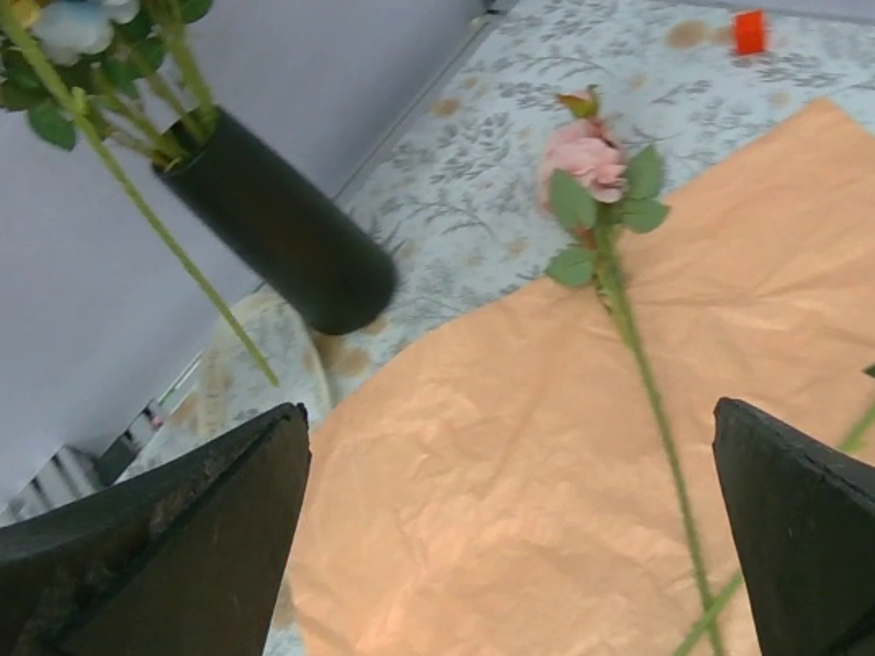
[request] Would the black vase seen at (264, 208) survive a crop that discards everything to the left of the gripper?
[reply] No
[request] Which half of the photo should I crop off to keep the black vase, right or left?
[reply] Right
